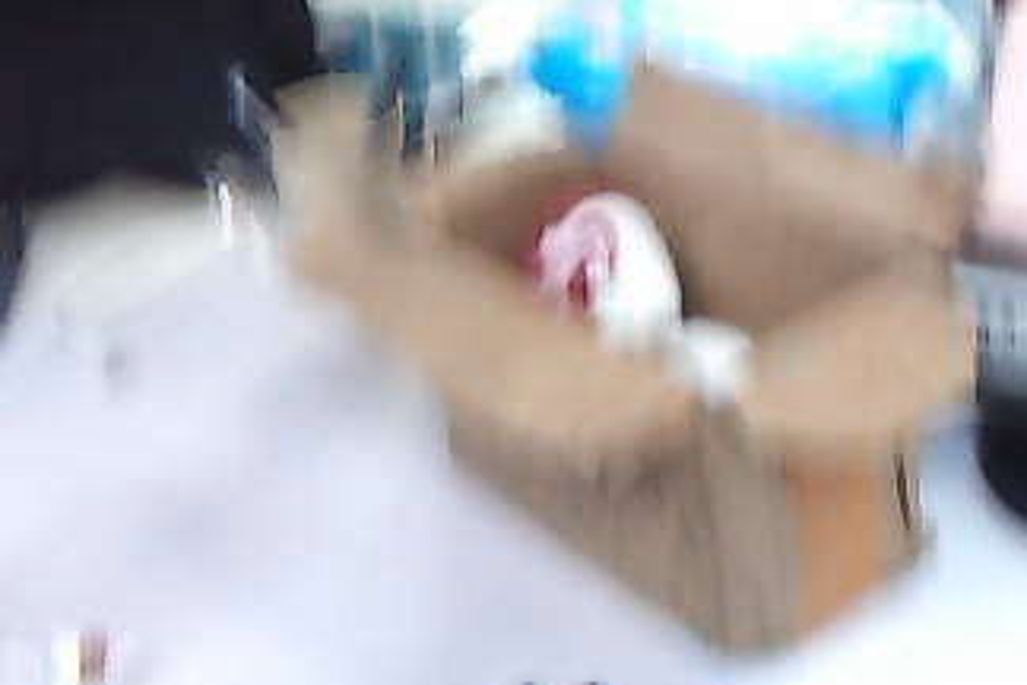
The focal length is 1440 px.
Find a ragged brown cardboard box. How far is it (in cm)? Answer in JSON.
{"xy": [759, 512], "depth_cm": 51.5}
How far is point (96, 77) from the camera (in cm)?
79.2
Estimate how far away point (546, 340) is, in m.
0.528
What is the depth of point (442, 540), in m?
0.624
